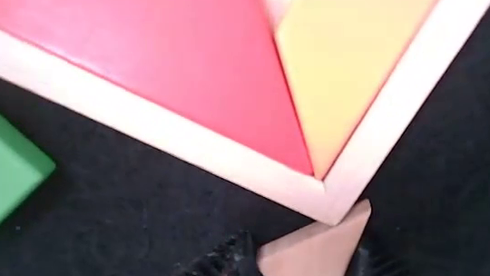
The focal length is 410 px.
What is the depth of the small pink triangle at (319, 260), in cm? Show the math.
Real size ≈ 2.2 cm
Opposite edges: (273, 241), (345, 272)
Apparent size = sqrt((345 - 273)^2 + (272 - 241)^2) = 78 px
Depth = focal length * real size / apparent size = 410 * 2.2 / 78 = 11.6 cm
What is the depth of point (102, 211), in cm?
11.5
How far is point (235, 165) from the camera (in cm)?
9.9
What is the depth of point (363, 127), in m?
0.093
